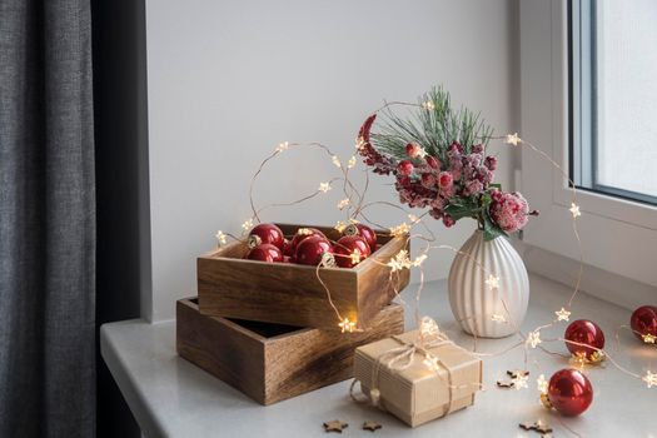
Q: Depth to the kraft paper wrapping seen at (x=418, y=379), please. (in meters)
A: The kraft paper wrapping seen at (x=418, y=379) sits about 1.396 m away.
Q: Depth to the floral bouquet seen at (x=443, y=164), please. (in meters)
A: The floral bouquet seen at (x=443, y=164) sits about 1.623 m away.
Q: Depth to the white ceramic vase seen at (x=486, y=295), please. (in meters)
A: The white ceramic vase seen at (x=486, y=295) sits about 1.635 m away.
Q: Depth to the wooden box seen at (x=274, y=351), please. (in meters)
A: The wooden box seen at (x=274, y=351) sits about 1.471 m away.
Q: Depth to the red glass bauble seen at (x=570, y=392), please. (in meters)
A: The red glass bauble seen at (x=570, y=392) sits about 1.403 m away.
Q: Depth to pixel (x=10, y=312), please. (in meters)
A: Pixel (x=10, y=312) sits about 1.756 m away.
